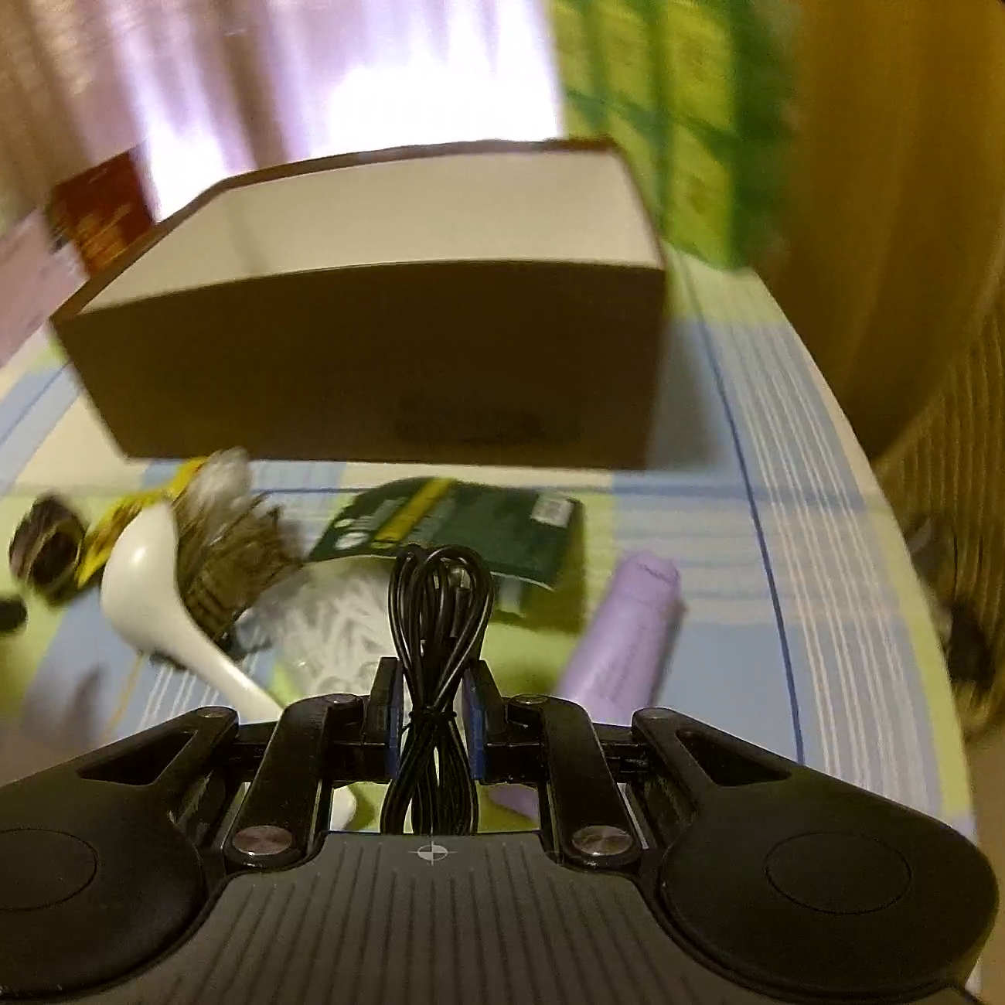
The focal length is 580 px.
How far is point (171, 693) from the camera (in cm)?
24.6
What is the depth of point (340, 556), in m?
0.24
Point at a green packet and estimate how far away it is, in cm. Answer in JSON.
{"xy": [516, 528], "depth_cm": 25.3}
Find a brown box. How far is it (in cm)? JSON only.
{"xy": [461, 301], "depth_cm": 23.5}
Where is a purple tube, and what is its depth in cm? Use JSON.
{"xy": [611, 675], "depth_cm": 20.3}
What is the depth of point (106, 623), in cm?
27.8
